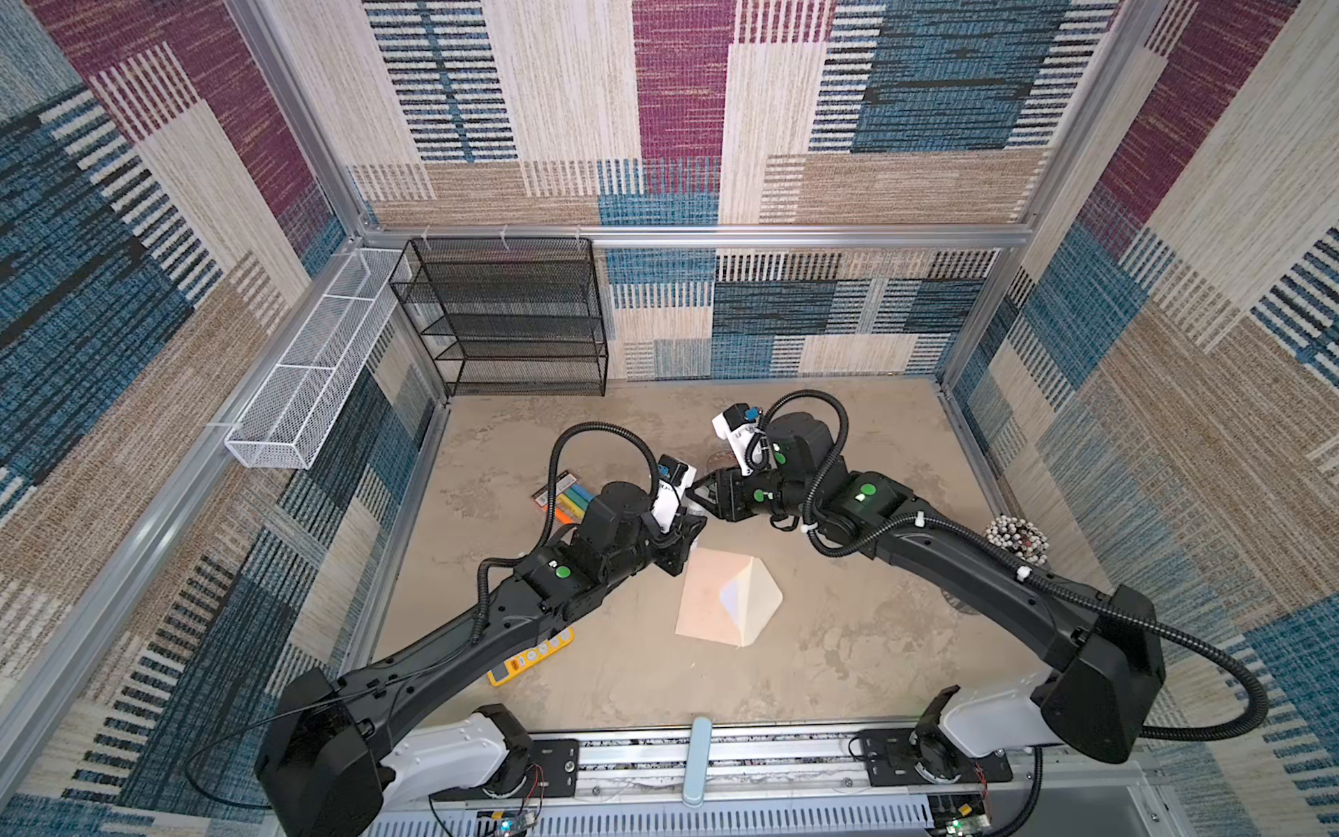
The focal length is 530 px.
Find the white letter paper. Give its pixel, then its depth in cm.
(734, 594), 91.5 cm
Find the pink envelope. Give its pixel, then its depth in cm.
(728, 598), 91.0 cm
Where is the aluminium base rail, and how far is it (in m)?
(819, 778), 0.744 m
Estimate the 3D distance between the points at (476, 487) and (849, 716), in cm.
77.7
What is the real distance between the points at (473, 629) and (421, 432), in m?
0.821
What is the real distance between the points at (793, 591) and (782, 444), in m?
0.433
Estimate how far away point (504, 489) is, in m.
1.053
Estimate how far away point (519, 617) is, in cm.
51.0
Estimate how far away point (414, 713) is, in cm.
44.7
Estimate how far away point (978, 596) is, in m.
0.489
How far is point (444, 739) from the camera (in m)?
0.563
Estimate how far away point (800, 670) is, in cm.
83.4
